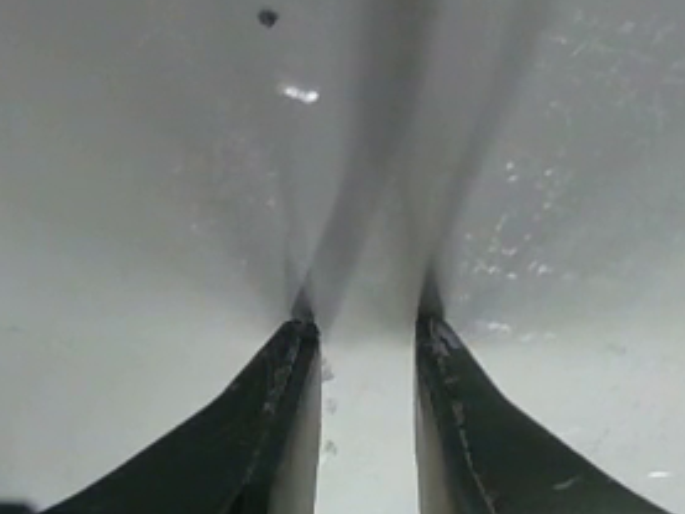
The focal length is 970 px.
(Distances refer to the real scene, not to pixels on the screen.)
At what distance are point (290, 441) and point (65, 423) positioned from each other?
0.099 metres

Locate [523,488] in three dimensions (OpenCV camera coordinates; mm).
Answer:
(16, 20, 84)

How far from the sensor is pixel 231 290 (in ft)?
0.475

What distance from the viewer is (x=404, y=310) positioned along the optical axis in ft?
0.480

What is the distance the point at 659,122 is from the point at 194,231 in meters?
0.063

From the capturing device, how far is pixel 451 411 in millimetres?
104

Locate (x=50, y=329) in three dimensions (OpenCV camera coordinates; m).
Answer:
(-0.047, 0.012, 0.158)

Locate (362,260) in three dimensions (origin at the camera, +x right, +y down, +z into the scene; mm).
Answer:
(3, 0, 136)

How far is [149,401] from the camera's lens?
6.95 inches

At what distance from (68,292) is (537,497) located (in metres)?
0.090

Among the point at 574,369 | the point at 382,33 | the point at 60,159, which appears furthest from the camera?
the point at 574,369

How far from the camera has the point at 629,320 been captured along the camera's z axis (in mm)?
145

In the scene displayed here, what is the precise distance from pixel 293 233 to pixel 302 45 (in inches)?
1.35

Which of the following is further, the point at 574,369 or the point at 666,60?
the point at 574,369

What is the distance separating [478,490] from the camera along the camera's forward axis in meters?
0.083

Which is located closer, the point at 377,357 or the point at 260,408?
the point at 260,408

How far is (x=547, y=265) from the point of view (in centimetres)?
13.4

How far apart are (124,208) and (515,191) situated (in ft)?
0.170

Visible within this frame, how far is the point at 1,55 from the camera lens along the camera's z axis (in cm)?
10.8

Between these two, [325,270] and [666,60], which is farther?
[325,270]

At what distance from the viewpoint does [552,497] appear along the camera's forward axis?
8.1 centimetres

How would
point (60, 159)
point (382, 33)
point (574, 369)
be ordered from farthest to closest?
point (574, 369)
point (60, 159)
point (382, 33)

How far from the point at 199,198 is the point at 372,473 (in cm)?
9.0
